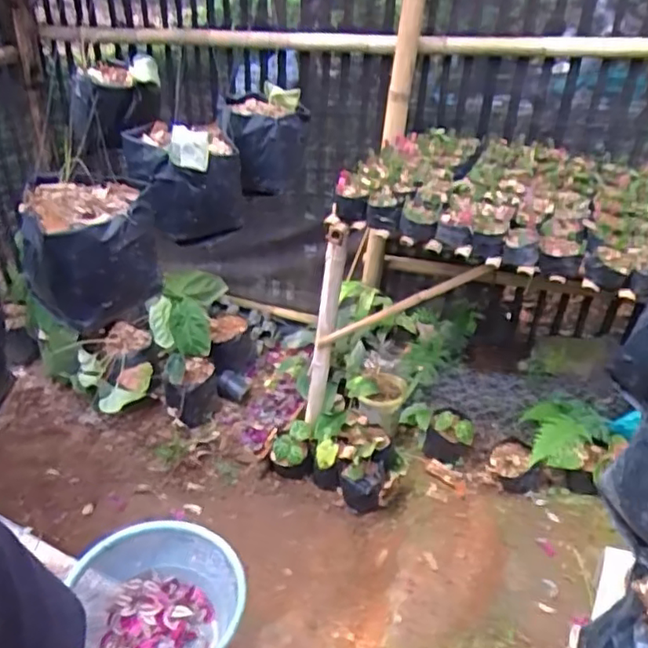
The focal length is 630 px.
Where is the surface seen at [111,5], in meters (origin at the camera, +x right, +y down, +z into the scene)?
(-0.861, -1.290, 2.554)

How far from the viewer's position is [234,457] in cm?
242.9

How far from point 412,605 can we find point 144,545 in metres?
0.88

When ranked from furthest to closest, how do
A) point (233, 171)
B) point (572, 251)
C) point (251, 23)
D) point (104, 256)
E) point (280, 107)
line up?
1. point (251, 23)
2. point (572, 251)
3. point (280, 107)
4. point (233, 171)
5. point (104, 256)

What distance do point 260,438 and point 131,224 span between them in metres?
1.90

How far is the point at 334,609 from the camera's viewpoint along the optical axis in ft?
6.57

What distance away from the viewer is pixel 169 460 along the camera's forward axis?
2425 millimetres

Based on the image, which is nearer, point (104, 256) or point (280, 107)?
point (104, 256)

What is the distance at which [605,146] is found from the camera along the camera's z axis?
2.47m

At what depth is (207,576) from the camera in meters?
1.41

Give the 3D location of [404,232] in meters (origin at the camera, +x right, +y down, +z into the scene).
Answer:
(0.233, -0.265, 1.824)

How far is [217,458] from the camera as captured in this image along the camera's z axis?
95.83 inches

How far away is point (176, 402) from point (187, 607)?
4.156 ft

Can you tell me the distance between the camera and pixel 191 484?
2.37 m

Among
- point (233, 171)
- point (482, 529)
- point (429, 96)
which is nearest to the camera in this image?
point (233, 171)

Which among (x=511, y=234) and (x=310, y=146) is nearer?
(x=511, y=234)

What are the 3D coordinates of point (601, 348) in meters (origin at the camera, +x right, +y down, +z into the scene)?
(1.110, 0.099, 2.520)

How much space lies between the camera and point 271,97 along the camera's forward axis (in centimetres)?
100.8

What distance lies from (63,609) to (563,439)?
2.06 m

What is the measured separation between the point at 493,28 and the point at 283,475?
1.88 m

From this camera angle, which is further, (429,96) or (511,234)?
(429,96)

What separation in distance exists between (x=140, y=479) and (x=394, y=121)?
160.6 centimetres

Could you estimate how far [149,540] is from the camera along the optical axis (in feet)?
4.61
